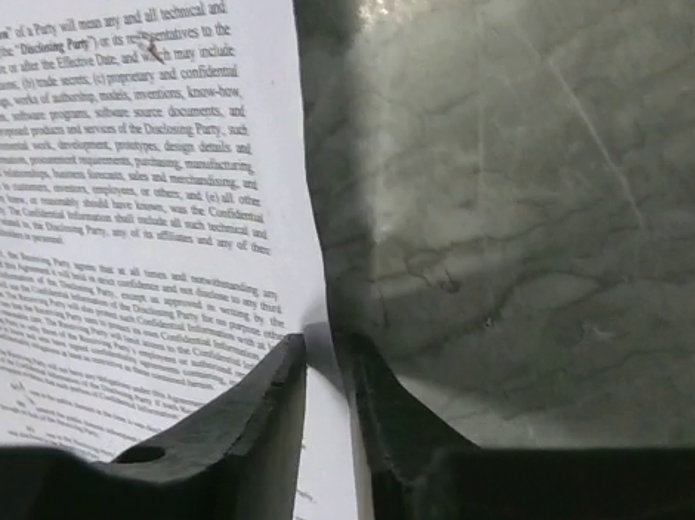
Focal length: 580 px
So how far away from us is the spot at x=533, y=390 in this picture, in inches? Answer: 5.1 inches
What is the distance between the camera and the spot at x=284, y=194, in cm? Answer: 13.7 centimetres
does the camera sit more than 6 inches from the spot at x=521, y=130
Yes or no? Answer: no
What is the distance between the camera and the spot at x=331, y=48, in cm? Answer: 11.8 centimetres
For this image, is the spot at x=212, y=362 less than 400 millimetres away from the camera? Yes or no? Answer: yes
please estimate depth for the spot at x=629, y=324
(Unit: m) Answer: 0.113 metres
